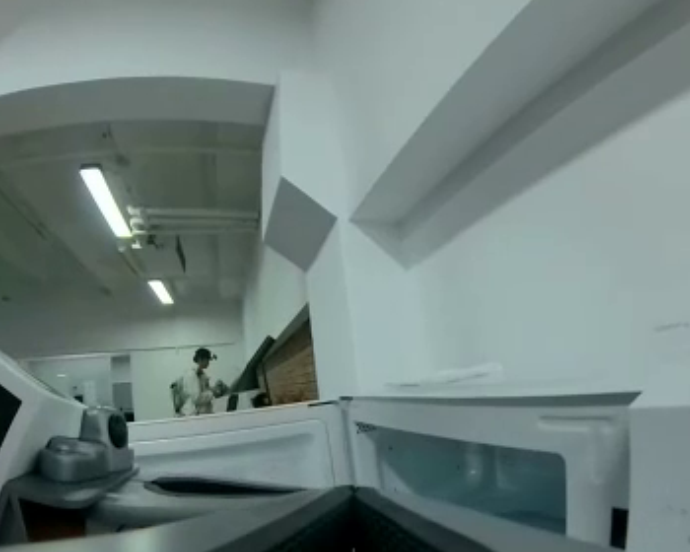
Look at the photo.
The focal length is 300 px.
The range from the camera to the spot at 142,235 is 3142 millimeters.
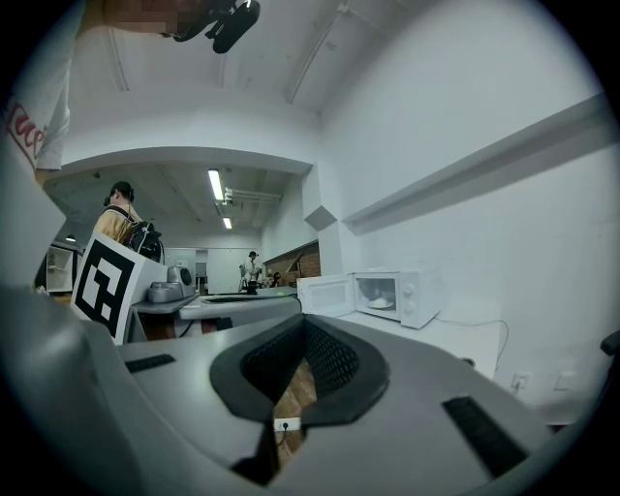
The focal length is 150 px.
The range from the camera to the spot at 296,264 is 1732 millimeters.
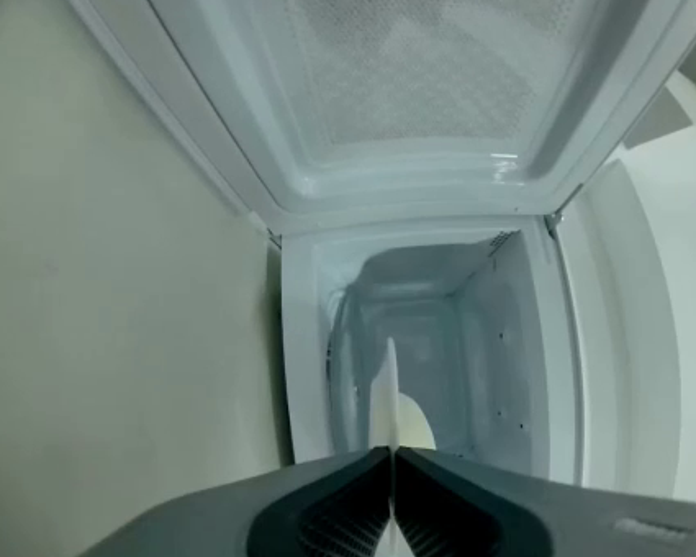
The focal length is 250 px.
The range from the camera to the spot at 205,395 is 128 millimeters.
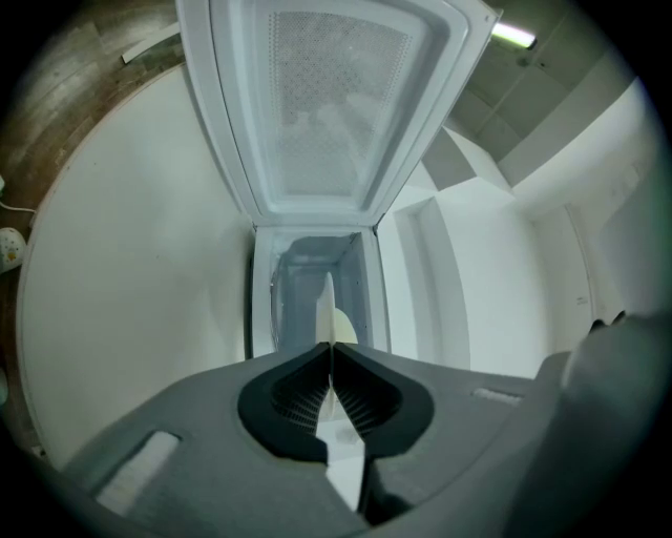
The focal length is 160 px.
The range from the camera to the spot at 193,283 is 134 millimeters.
